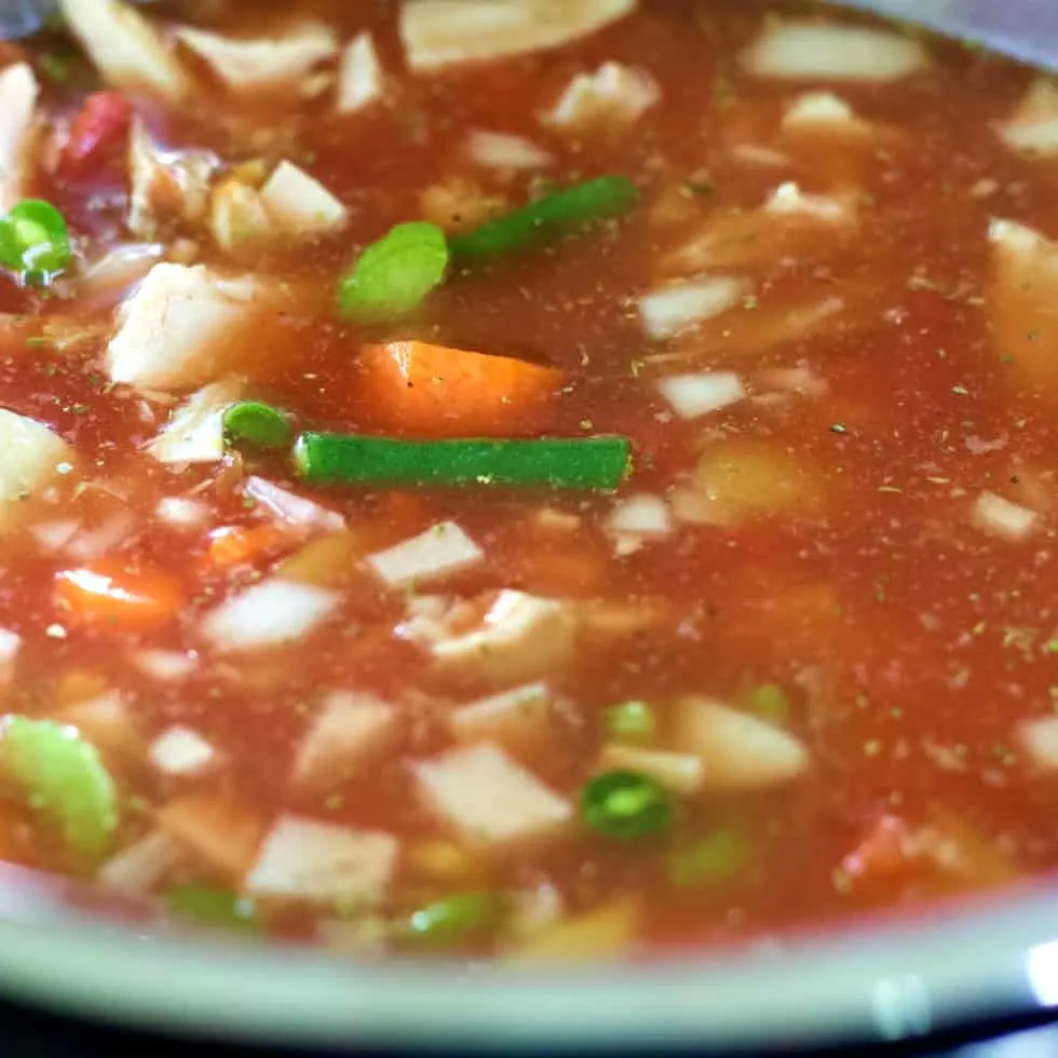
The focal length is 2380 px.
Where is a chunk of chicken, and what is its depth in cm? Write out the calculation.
Pixel: (181, 326)
Edges: (108, 370), (258, 281)
Size in the image = √((258 - 108)² + (370 - 281)²) = 174 px
Physical size ≈ 2.1 cm
Depth = focal length · physical size / size in the image = 2380 · 2.1 / 174 = 28.7 cm
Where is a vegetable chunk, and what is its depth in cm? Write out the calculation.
Pixel: (502, 801)
Edges: (412, 768), (567, 824)
Size in the image = √((567 - 412)² + (824 - 768)²) = 165 px
Physical size ≈ 1.7 cm
Depth = focal length · physical size / size in the image = 2380 · 1.7 / 165 = 24.5 cm
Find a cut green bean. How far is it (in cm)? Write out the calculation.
Pixel: (462, 462)
Edges: (294, 459), (627, 465)
Size in the image = √((627 - 294)² + (465 - 459)²) = 333 px
Physical size ≈ 3.8 cm
Depth = focal length · physical size / size in the image = 2380 · 3.8 / 333 = 27.2 cm
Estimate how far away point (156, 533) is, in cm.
26.8
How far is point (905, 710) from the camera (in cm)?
25.0
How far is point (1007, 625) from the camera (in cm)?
25.9
